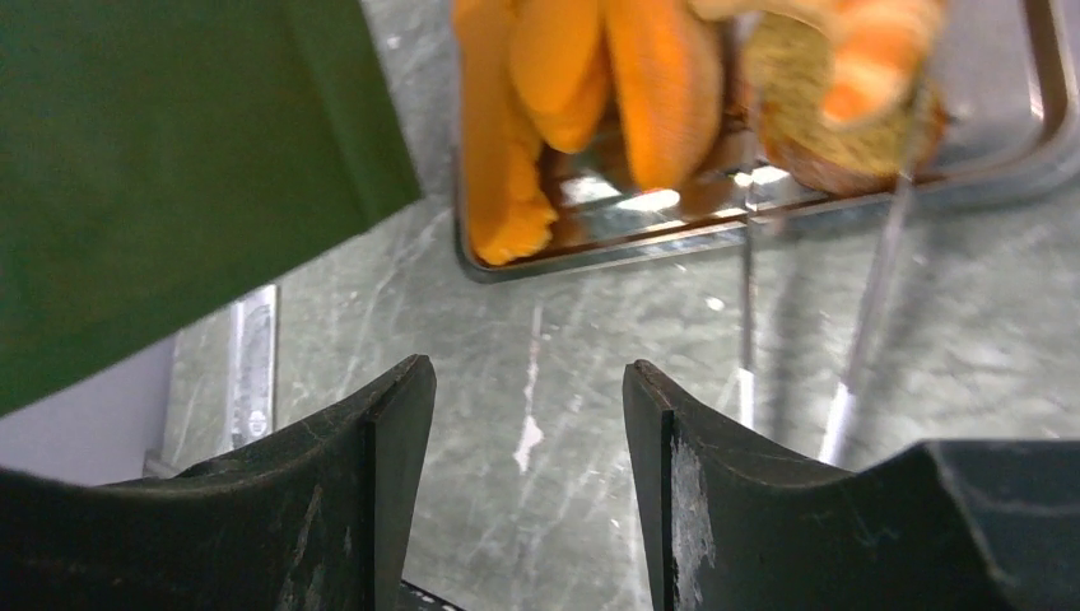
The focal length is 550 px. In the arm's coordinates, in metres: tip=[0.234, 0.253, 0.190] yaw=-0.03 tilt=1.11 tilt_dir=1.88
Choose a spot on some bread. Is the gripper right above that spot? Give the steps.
Bread: at (845, 162)
Where the gripper would land: (724, 376)
Gap right in the picture ≈ 0.067 m
Gap up in the picture ≈ 0.098 m
Picture right, in the arm's axes = (cos(yaw), sin(yaw)) = (cos(-0.03), sin(-0.03)) = (1.000, -0.030)
Picture up, in the arm's axes = (-sin(yaw), cos(yaw)) = (0.030, 1.000)
Move = gap right × picture right + gap up × picture up = 0.067 × (1.000, -0.030) + 0.098 × (0.030, 1.000) = (0.070, 0.096) m
Goal = tip + move = (0.234, 0.253) + (0.070, 0.096) = (0.304, 0.349) m
Distance to move = √(0.070² + 0.096²) = 0.119 m
Lined up (within 0.02 m)? 0.119 ≥ 0.02, so no
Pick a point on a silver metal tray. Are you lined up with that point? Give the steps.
Silver metal tray: at (1006, 60)
Where the gripper would land: (724, 376)
Gap right in the picture ≈ 0.132 m
Gap up in the picture ≈ 0.139 m
Picture right, in the arm's axes = (cos(yaw), sin(yaw)) = (cos(-0.03), sin(-0.03)) = (1.000, -0.030)
Picture up, in the arm's axes = (-sin(yaw), cos(yaw)) = (0.030, 1.000)
Move = gap right × picture right + gap up × picture up = 0.132 × (1.000, -0.030) + 0.139 × (0.030, 1.000) = (0.136, 0.135) m
Goal = tip + move = (0.234, 0.253) + (0.136, 0.135) = (0.370, 0.388) m
Distance to move = √(0.136² + 0.135²) = 0.192 m
Lined up (within 0.02 m)? 0.192 ≥ 0.02, so no
